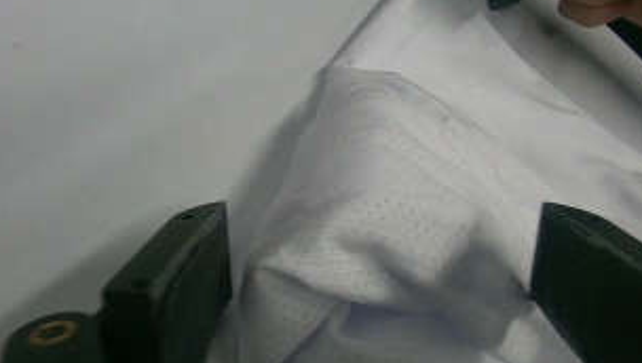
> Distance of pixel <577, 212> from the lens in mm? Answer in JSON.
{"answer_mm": 90}
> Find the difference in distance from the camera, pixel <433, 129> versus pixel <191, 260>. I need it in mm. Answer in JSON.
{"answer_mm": 47}
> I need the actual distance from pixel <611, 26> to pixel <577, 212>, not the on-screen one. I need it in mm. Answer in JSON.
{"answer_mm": 379}
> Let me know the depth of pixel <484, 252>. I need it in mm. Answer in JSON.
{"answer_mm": 93}
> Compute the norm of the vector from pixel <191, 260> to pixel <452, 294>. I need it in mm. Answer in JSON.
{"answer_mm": 59}
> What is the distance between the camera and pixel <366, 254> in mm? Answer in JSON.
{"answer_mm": 97}
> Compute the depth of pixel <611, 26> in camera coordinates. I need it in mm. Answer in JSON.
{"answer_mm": 383}
